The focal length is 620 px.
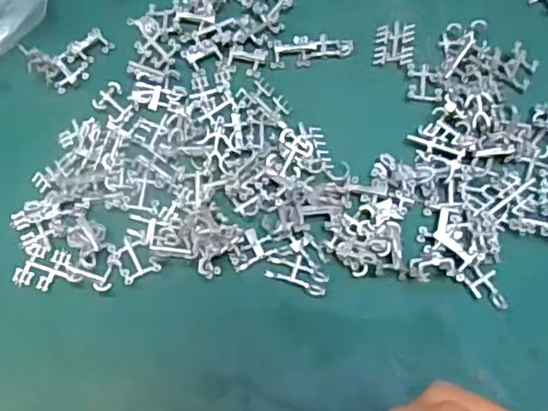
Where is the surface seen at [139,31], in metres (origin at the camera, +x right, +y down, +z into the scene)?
(-0.089, -0.115, 0.407)

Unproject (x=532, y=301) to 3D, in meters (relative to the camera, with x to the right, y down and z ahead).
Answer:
(0.138, 0.052, 0.339)

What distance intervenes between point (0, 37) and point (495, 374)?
35.0cm

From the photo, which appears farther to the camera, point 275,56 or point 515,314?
point 275,56

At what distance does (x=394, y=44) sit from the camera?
1.320 ft

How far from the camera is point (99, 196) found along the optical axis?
35.4 centimetres

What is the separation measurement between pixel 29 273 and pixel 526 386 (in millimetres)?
272

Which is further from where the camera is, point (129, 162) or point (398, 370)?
point (129, 162)

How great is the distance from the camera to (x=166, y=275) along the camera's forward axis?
342 millimetres

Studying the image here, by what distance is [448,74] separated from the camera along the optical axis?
1.278 ft

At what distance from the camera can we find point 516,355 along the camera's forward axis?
0.329 metres

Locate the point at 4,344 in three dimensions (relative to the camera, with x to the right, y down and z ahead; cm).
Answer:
(-14.5, 7.5, 32.4)

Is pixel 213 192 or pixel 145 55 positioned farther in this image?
pixel 145 55

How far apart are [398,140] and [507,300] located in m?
0.109

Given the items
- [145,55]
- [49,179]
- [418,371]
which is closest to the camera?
[418,371]

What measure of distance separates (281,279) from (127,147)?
12.3 cm

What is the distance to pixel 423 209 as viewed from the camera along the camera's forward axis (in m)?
0.358

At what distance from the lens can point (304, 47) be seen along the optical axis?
40.1 centimetres

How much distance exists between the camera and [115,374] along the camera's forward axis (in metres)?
0.321

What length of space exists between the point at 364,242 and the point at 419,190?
4.9cm

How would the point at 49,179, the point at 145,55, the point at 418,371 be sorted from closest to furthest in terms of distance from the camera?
the point at 418,371 < the point at 49,179 < the point at 145,55

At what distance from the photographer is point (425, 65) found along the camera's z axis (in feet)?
1.291

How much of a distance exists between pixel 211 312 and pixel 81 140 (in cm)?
13.4
